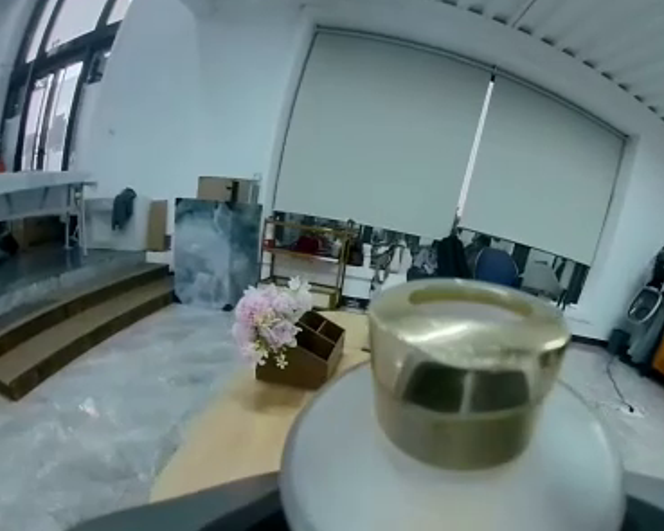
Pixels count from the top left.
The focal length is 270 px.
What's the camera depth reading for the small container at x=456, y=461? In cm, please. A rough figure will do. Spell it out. Five centimetres.
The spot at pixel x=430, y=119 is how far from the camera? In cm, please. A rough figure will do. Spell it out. Two hundred twenty-two centimetres.
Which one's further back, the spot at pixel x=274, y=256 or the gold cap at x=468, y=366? The spot at pixel x=274, y=256.
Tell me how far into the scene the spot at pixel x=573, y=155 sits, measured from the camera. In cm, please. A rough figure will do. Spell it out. One hundred ninety-two centimetres.
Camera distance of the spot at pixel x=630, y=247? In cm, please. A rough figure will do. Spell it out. One hundred sixty-nine centimetres.
